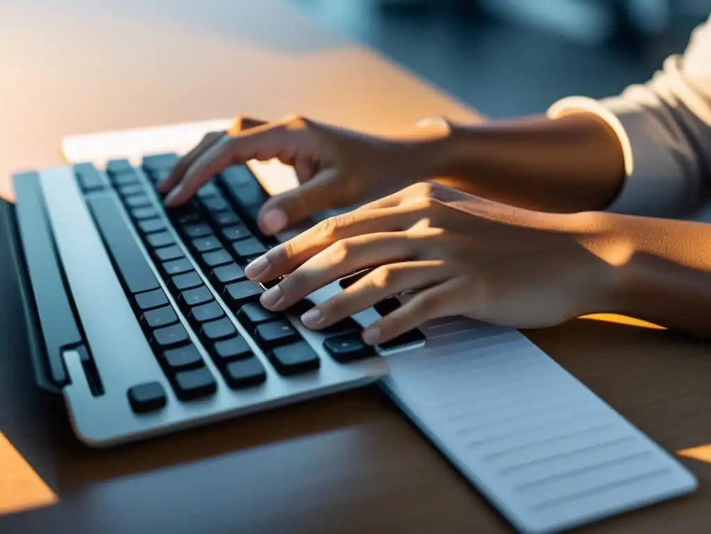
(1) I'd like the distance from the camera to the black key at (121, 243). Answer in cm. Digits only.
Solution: 71.3
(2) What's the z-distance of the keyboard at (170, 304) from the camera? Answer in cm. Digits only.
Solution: 64.8
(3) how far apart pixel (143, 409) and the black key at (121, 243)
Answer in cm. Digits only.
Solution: 15.9
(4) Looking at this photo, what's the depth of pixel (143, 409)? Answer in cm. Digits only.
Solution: 57.9
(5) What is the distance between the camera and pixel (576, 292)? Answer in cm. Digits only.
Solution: 67.5
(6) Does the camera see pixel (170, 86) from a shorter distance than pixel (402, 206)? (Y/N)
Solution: N
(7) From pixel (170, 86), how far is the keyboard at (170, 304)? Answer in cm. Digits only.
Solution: 43.0
